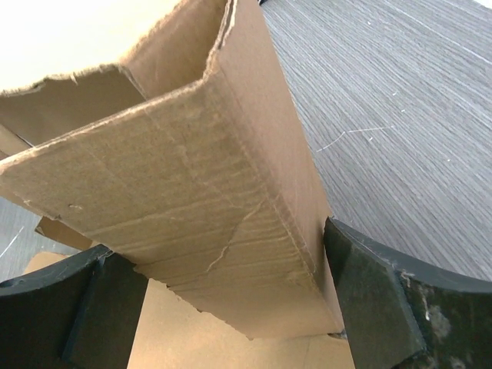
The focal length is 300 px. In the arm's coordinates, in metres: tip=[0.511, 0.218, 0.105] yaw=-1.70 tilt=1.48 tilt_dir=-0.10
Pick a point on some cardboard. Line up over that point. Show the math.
Cardboard: at (195, 181)
Going straight down, the gripper lands at: (284, 278)
Offset right in the picture ≈ 0.016 m (as if seen from straight overhead; perspective puts the point's pixel left of the landing spot)
Offset up in the picture ≈ -0.025 m (as if seen from straight overhead; perspective puts the point's pixel above the landing spot)
Picture right, in the arm's axes = (cos(yaw), sin(yaw)) = (cos(-1.70), sin(-1.70)) = (-0.129, -0.992)
Picture up, in the arm's axes = (-sin(yaw), cos(yaw)) = (0.992, -0.129)
Move = offset right × picture right + offset up × picture up = 0.016 × (-0.129, -0.992) + (-0.025) × (0.992, -0.129) = (-0.027, -0.013) m
New position = tip + move = (0.511, 0.218) + (-0.027, -0.013) = (0.484, 0.205) m
Distance to move = √((-0.027)² + (-0.013)²) = 0.030 m
Lined up before the move (within 0.02 m)? 0.030 ≥ 0.02, so no
